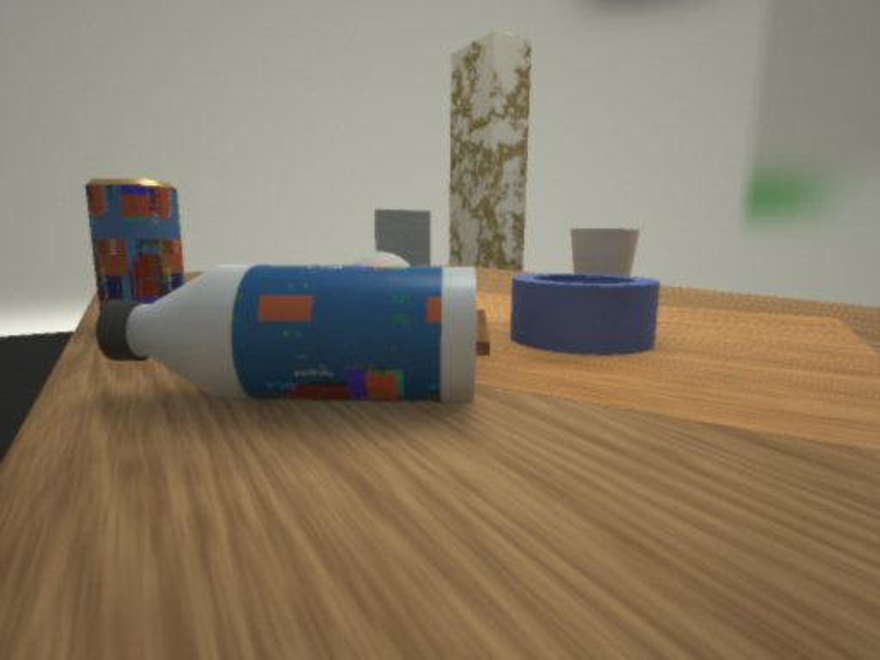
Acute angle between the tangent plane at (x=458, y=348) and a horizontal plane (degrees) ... 89
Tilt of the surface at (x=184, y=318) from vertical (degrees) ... 19
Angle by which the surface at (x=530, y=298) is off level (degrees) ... 90
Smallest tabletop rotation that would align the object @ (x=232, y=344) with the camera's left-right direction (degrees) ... 1
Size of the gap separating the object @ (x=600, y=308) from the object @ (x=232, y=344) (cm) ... 9.8
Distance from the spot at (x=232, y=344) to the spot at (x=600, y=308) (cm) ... 23.6
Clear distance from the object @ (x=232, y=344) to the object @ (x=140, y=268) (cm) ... 17.1
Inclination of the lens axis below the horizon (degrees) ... 11
